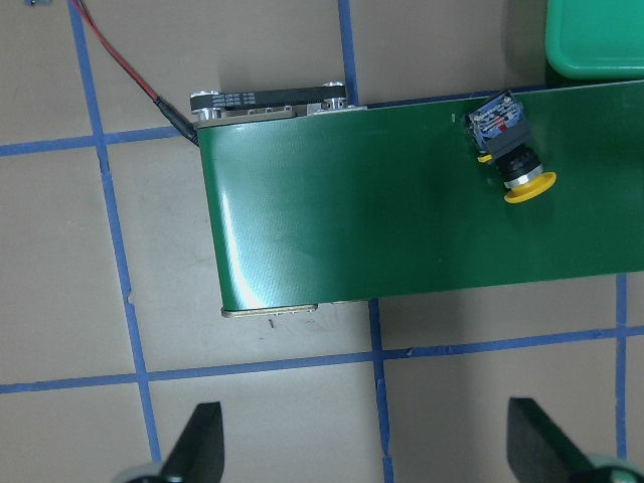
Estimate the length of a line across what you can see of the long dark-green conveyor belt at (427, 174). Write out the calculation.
Real span ≈ 14.7 cm
Opposite edges: (420, 105), (440, 290)
Apparent span = sqrt((440 - 420)^2 + (290 - 105)^2) = 186 px
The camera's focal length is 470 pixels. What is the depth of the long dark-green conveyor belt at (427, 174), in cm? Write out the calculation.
Distance = focal length * real span / apparent span = 470 * 14.7 / 186 = 37.1 cm
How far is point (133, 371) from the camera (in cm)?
47.3
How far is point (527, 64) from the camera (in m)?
0.416
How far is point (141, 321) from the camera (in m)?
0.464
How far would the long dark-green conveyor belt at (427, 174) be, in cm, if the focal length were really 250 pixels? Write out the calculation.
Distance = focal length * real span / apparent span = 250 * 14.7 / 186 = 19.8 cm
